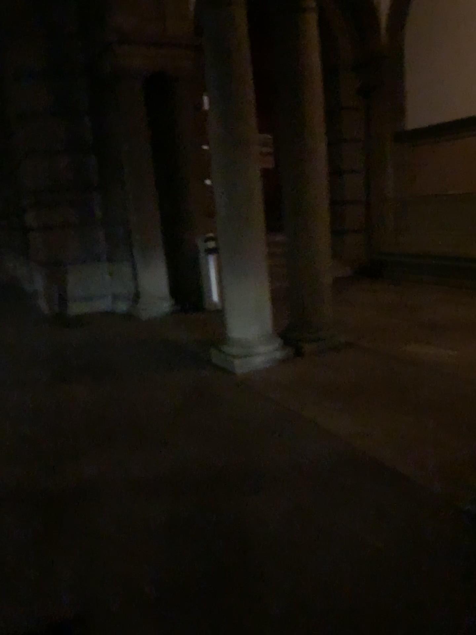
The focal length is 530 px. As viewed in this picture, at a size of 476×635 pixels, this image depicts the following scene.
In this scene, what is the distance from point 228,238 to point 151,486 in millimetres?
2362

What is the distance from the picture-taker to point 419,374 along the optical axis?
3984 millimetres

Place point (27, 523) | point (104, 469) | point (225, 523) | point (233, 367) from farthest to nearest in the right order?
point (233, 367) > point (104, 469) > point (27, 523) > point (225, 523)

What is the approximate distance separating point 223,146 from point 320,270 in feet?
4.62

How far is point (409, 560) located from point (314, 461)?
34.2 inches

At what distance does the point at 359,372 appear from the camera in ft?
13.7

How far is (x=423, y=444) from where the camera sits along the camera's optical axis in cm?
293

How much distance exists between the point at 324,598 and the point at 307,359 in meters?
2.76

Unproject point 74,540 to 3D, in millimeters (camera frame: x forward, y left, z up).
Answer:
(2416, 739, -1046)

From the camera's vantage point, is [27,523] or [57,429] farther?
[57,429]

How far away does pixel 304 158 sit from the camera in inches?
184

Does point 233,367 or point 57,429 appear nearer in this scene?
point 57,429

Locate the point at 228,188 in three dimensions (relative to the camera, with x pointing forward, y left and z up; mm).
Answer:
(4422, 74, 1014)

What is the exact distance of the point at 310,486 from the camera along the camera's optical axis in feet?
8.66

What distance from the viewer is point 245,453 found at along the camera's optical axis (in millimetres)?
3045

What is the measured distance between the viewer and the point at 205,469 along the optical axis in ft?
9.56

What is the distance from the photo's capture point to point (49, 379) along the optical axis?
4680mm

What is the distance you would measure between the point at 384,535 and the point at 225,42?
12.1 feet

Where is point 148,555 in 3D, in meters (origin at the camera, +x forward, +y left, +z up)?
(2.26, 0.38, -1.04)

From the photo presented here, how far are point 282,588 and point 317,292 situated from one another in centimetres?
320

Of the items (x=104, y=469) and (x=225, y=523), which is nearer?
(x=225, y=523)

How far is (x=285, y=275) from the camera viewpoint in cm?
499

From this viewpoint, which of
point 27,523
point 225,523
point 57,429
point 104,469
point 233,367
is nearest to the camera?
point 225,523
